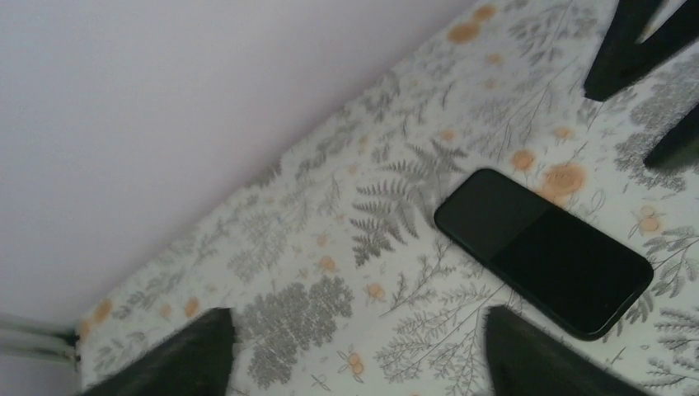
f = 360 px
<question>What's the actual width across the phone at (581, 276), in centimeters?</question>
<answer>8</answer>
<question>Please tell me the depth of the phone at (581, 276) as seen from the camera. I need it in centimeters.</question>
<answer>26</answer>
